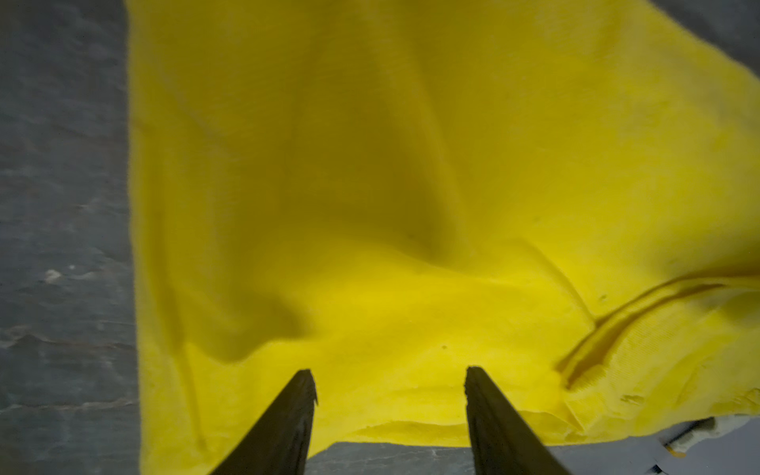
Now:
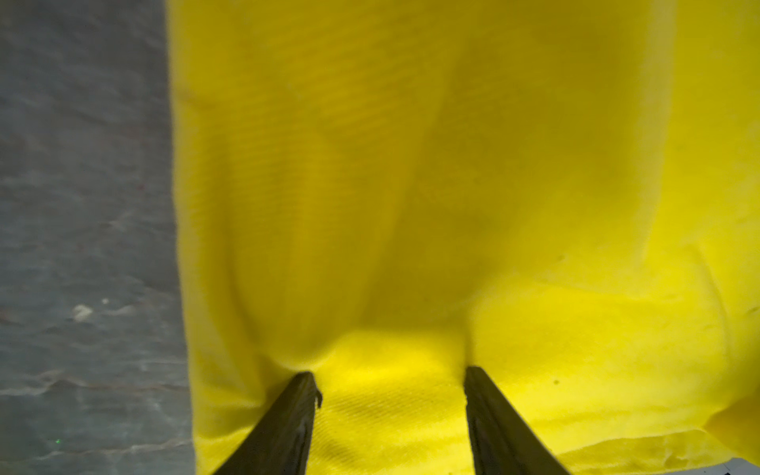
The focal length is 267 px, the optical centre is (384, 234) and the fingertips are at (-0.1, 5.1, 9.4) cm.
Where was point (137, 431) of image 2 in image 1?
[89, 388]
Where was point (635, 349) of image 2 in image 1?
[511, 325]
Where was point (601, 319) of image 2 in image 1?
[475, 299]
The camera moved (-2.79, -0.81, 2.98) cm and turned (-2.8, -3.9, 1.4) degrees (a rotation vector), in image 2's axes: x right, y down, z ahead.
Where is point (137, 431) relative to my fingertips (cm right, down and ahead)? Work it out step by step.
In image 1: (89, 388)
Lens distortion: small
Corrected for the turn = (89, 388) rotated by (2.8, 3.9, -1.4) degrees = (137, 368)
Disparity in y = 368 - 431 = -63 px
Pixels from centre = 368 - 234 = 134 px
Depth = (focal length * move down - pixels from centre * move ahead) / disparity = (267 * (-0.81) - 134 * 2.98) / (-63) = (-216.27 - 399.32) / (-63) = -615.59 / (-63) = 9.8 cm
Right of the camera ≈ -9.1 cm
Down from the camera ≈ 6.8 cm
From the fingertips = (right, down, depth) - fingertips = (-9.1, 6.8, 9.8) - (-0.1, 5.1, 9.4) = (-9.0, 1.7, 0.4) cm
Is that point where the fingertips would close? no
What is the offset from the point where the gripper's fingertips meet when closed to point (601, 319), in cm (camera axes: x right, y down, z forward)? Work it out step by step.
In image 1: (475, 299)
Lens distortion: small
Corrected for the turn = (475, 299) rotated by (2.8, 3.9, -1.4) degrees = (496, 284)
Disparity in x = 496 - 601 = -105 px
Pixels from centre = 496 - 384 = 112 px
Depth = (focal length * move right - pixels from centre * move ahead) / disparity = (267 * (-2.79) - 112 * 2.98) / (-105) = (-744.93 - 333.76) / (-105) = -1078.69 / (-105) = 10.3 cm
Right of the camera ≈ 8.4 cm
Down from the camera ≈ 3.1 cm
From the fingertips = (right, down, depth) - fingertips = (8.4, 3.1, 10.3) - (-0.1, 5.1, 9.4) = (8.5, -2.0, 0.9) cm
Is that point where the fingertips would close? no
